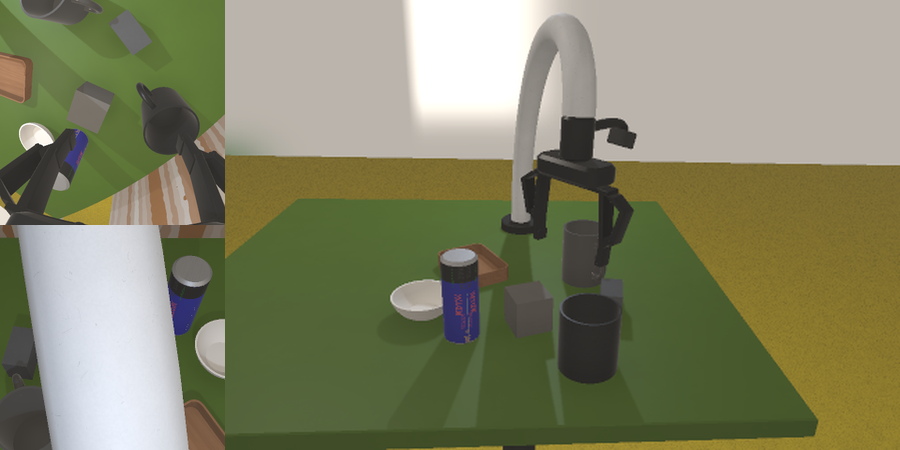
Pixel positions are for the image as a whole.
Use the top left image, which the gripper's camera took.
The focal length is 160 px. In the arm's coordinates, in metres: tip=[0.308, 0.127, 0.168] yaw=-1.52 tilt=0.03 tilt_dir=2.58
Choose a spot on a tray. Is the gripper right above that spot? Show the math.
Tray: at (10, 76)
Spot straight below the gripper: (130, 94)
Offset right in the picture ≈ -0.274 m
Offset up in the picture ≈ 0.035 m
Picture right, in the arm's axes = (cos(yaw), sin(yaw)) = (cos(-1.52), sin(-1.52)) = (0.051, -0.999)
Picture up, in the arm's axes = (-sin(yaw), cos(yaw)) = (0.999, 0.051)
Move = offset right × picture right + offset up × picture up = -0.274 × (0.051, -0.999) + 0.035 × (0.999, 0.051) = (0.021, 0.276) m
Target = tip + move = (0.308, 0.127) + (0.021, 0.276) = (0.329, 0.403) m
Length of the move = √(0.021² + 0.276²) = 0.277 m
Lined up (within 0.02 m)? 0.277 ≥ 0.02, so no
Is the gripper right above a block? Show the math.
Block: at (90, 106)
Spot straight below the gripper: (130, 94)
Offset right in the picture ≈ -0.060 m
Offset up in the picture ≈ -0.003 m
Picture right, in the arm's axes = (cos(yaw), sin(yaw)) = (cos(-1.52), sin(-1.52)) = (0.051, -0.999)
Picture up, in the arm's axes = (-sin(yaw), cos(yaw)) = (0.999, 0.051)
Move = offset right × picture right + offset up × picture up = -0.060 × (0.051, -0.999) + (-0.003) × (0.999, 0.051) = (-0.006, 0.060) m
Target = tip + move = (0.308, 0.127) + (-0.006, 0.060) = (0.302, 0.187) m
Length of the move = √((-0.006)² + 0.060²) = 0.060 m
Lined up (within 0.02 m)? 0.060 ≥ 0.02, so no
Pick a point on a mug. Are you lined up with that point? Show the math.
Mug: at (166, 119)
Spot straight below the gripper: (130, 94)
Offset right in the picture ≈ 0.074 m
Offset up in the picture ≈ -0.048 m
Picture right, in the arm's axes = (cos(yaw), sin(yaw)) = (cos(-1.52), sin(-1.52)) = (0.051, -0.999)
Picture up, in the arm's axes = (-sin(yaw), cos(yaw)) = (0.999, 0.051)
Move = offset right × picture right + offset up × picture up = 0.074 × (0.051, -0.999) + (-0.048) × (0.999, 0.051) = (-0.044, -0.076) m
Target = tip + move = (0.308, 0.127) + (-0.044, -0.076) = (0.264, 0.051) m
Length of the move = √((-0.044)² + (-0.076)²) = 0.088 m
Lined up (within 0.02 m)? 0.088 ≥ 0.02, so no
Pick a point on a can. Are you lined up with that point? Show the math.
Can: at (71, 162)
Spot straight below the gripper: (130, 94)
Offset right in the picture ≈ -0.092 m
Offset up in the picture ≈ -0.090 m
Picture right, in the arm's axes = (cos(yaw), sin(yaw)) = (cos(-1.52), sin(-1.52)) = (0.051, -0.999)
Picture up, in the arm's axes = (-sin(yaw), cos(yaw)) = (0.999, 0.051)
Move = offset right × picture right + offset up × picture up = -0.092 × (0.051, -0.999) + (-0.090) × (0.999, 0.051) = (-0.095, 0.087) m
Target = tip + move = (0.308, 0.127) + (-0.095, 0.087) = (0.213, 0.214) m
Length of the move = √((-0.095)² + 0.087²) = 0.129 m
Lined up (within 0.02 m)? 0.129 ≥ 0.02, so no
